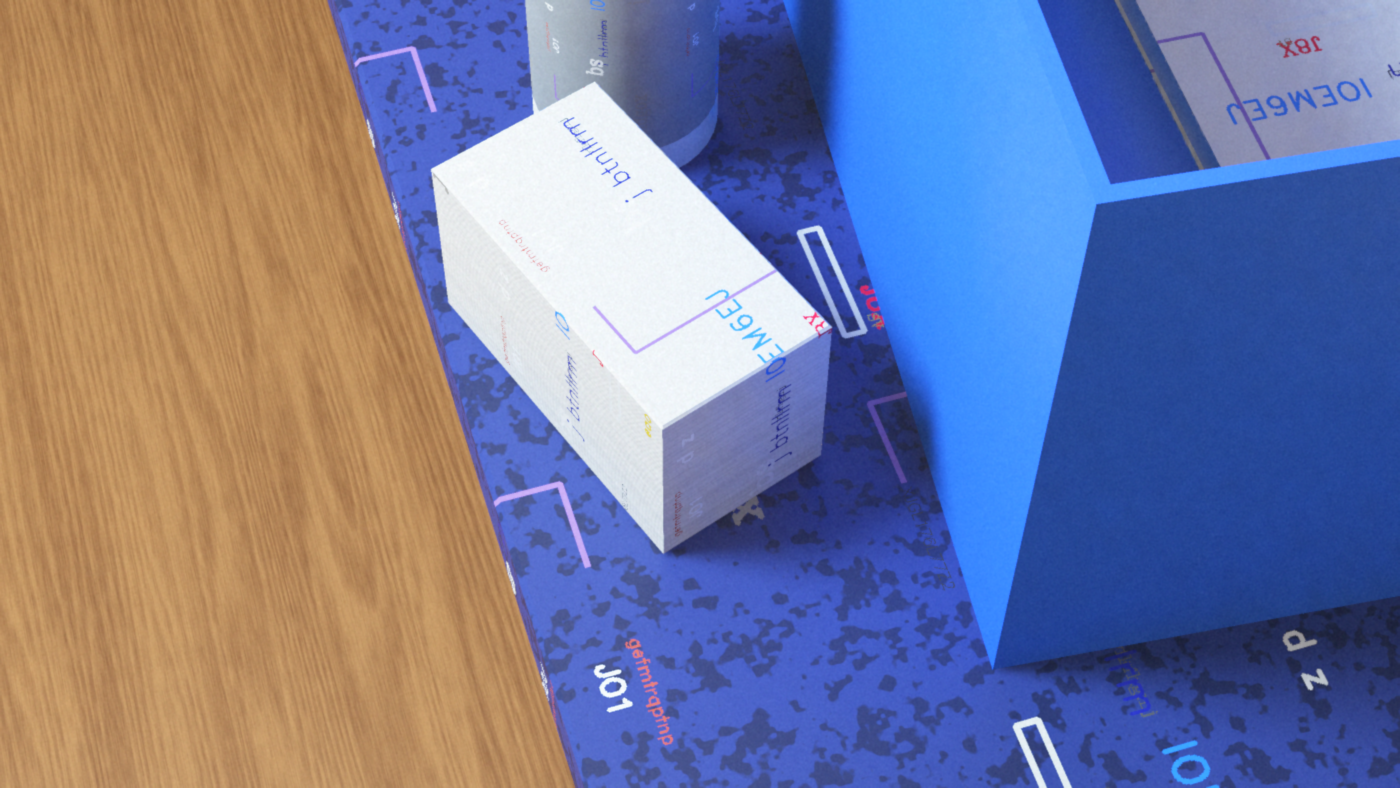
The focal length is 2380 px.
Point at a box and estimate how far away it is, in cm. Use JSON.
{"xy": [633, 314], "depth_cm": 71.2}
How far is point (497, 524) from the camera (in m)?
0.766
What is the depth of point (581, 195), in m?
0.738
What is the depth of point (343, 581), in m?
1.817
